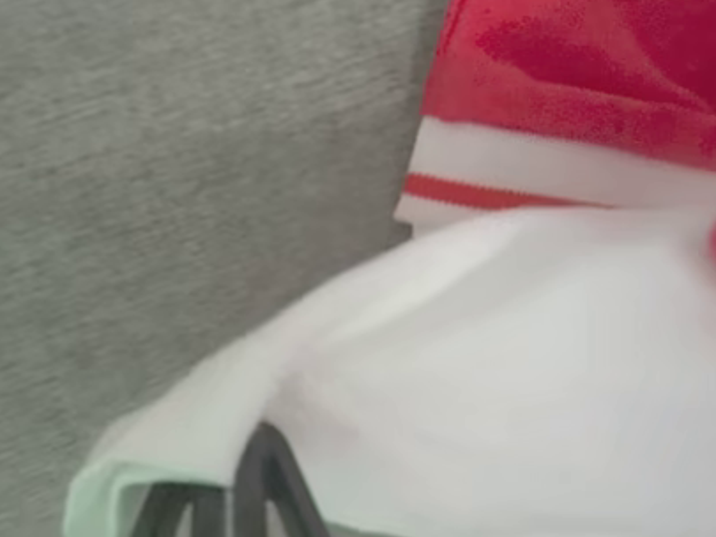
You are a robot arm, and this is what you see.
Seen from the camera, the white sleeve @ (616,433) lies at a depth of 130 mm.
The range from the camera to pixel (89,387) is 139 mm.
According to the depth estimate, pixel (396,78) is 143 mm from the camera.
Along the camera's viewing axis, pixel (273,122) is 139 mm out.
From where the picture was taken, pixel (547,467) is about 131 mm away.
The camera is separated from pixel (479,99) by 145 mm.
